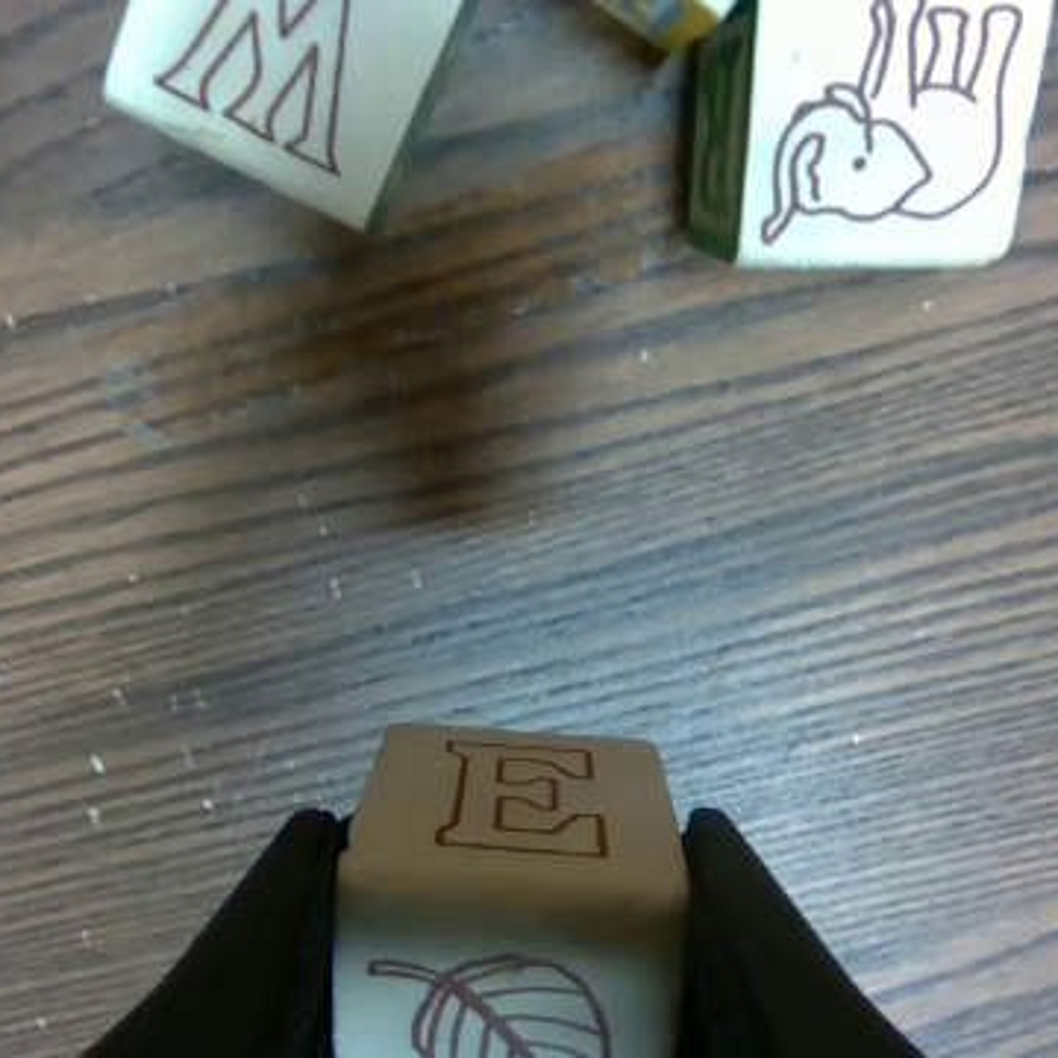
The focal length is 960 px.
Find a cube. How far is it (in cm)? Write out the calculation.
Location: (865, 104)
Edges: (695, 133), (1027, 133)
Apparent span = 1027 - 695 = 332 px
True span ≈ 3.7 cm
Distance from the camera = focal length · true span / apparent span = 960 · 3.7 / 332 = 10.7 cm
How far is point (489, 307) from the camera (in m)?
0.14
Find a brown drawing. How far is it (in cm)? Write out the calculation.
Location: (283, 63)
Edges: (166, 71), (339, 86)
Apparent span = √((339 - 166)² + (86 - 71)²) = 174 px
True span ≈ 1.8 cm
Distance from the camera = focal length · true span / apparent span = 960 · 1.8 / 174 = 9.9 cm
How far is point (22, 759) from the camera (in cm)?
16.1
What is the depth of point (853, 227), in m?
0.10
